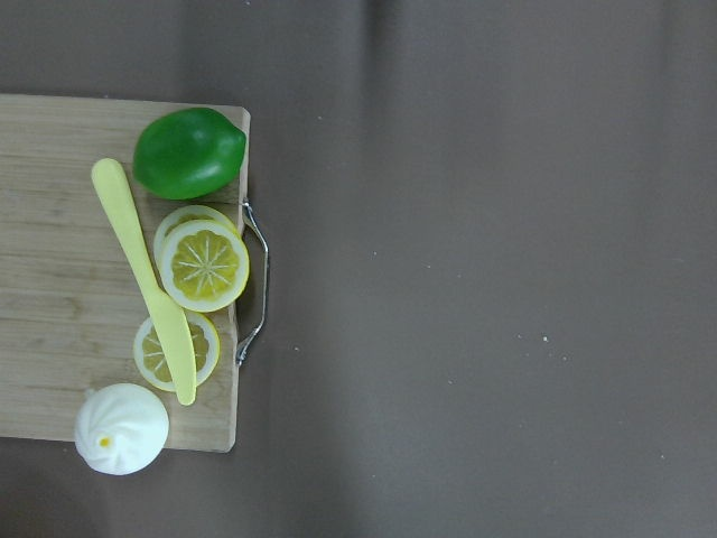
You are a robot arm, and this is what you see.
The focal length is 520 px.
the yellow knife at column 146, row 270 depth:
34.3 cm.
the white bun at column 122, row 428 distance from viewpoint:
32.4 cm.
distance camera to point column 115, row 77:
35.8 cm.
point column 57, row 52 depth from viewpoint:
35.7 cm.
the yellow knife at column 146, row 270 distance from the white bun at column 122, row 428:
10.1 cm.
